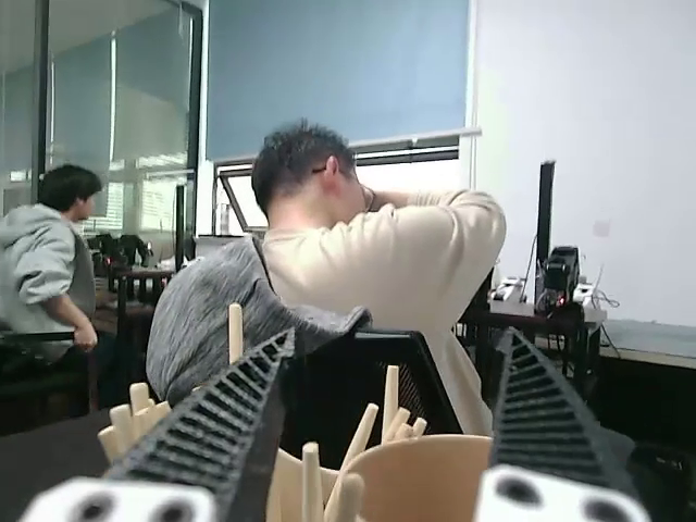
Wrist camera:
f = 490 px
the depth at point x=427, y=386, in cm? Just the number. 52.4
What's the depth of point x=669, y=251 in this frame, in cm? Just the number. 141.5
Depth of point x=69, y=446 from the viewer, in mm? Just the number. 529
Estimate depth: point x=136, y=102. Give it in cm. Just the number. 259.7
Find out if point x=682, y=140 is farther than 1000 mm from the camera Yep
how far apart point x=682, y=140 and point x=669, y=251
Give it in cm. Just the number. 31.9
